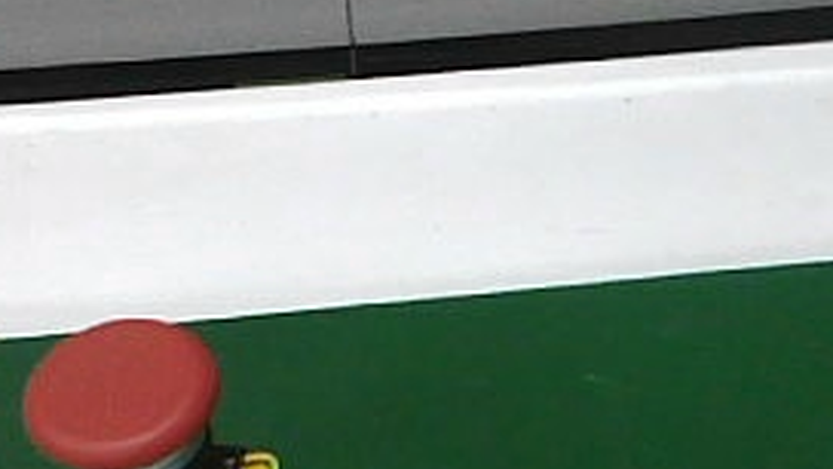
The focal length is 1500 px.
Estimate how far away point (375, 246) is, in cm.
51.6
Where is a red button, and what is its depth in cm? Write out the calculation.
Position in the image: (124, 390)
Opposite edges: (26, 395), (218, 395)
Size in the image = 218 − 26 = 192 px
Actual size ≈ 3.9 cm
Distance from the camera = focal length × actual size ÷ size in the image = 1500 × 3.9 ÷ 192 = 30.5 cm
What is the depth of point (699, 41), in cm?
58.5
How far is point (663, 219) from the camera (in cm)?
52.2
